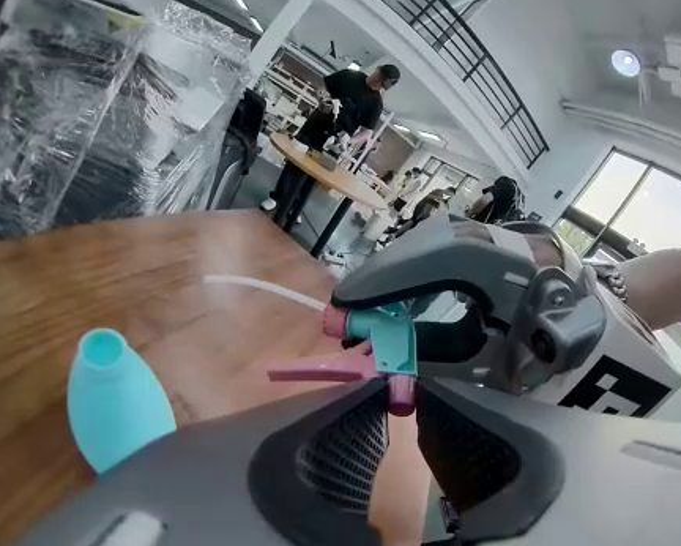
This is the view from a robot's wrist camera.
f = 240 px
Operator: How far away does point (574,291) sit from the point where this was shot?
1) 0.08 meters
2) 0.04 meters
3) 0.02 meters
Robot: 1)
Operator: distance from camera to point (505,201)?
1) 2.38 meters
2) 1.40 meters
Robot: 2)
Operator: What's the z-distance of point (432,231) from the camera?
1) 0.05 meters
2) 0.17 meters
3) 0.08 meters
4) 0.12 meters
Robot: 4)
Operator: If I'm looking through this camera, how far away is point (339,235)?
1) 2.86 meters
2) 5.24 meters
Robot: 1)
Operator: Estimate how far from the lens point (494,60) is.
1) 2.49 meters
2) 1.17 meters
Robot: 1)
